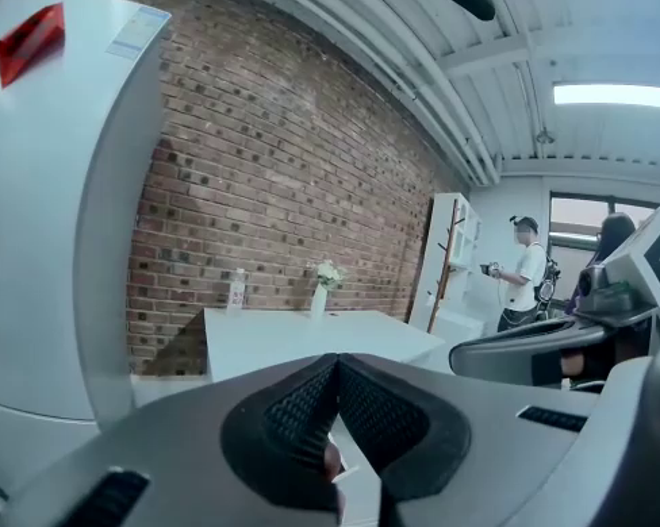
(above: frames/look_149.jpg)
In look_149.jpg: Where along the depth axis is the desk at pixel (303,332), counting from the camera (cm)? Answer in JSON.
{"value_cm": 89.7}
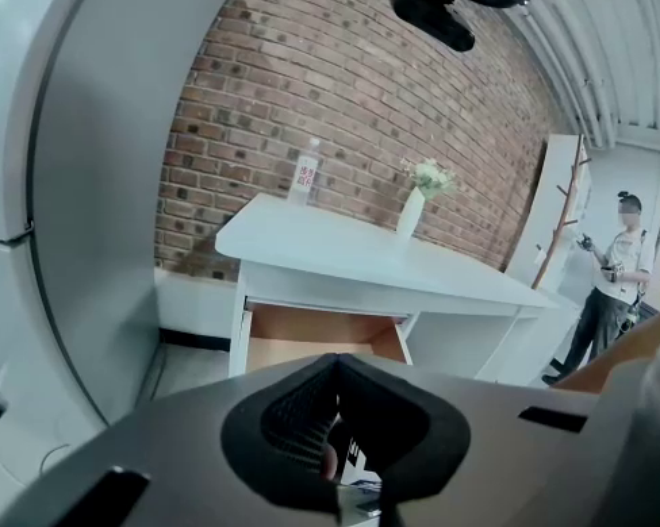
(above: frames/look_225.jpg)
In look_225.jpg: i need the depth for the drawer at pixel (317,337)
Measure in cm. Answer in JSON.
{"value_cm": 38.1}
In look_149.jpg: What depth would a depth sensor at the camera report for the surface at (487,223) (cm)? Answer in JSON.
{"value_cm": 234.2}
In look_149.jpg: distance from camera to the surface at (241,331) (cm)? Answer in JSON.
{"value_cm": 75.1}
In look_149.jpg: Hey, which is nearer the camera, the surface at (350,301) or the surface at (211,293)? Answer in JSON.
{"value": "surface at (211,293)"}
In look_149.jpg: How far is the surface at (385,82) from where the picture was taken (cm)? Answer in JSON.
{"value_cm": 126.7}
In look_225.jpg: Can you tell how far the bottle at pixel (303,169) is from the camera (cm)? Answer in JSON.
{"value_cm": 59.4}
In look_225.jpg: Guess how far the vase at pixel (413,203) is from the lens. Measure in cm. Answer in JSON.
{"value_cm": 71.9}
